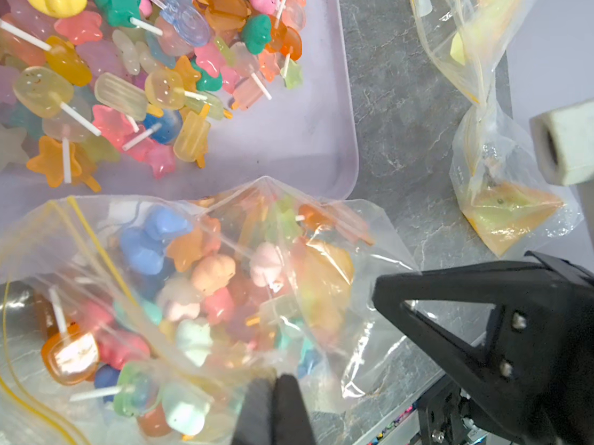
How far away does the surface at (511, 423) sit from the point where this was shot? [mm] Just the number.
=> 160
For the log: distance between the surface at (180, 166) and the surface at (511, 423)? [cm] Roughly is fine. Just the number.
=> 20
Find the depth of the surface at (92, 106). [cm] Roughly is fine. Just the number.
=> 17
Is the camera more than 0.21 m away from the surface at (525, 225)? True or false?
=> True
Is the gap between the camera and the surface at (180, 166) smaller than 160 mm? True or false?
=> False
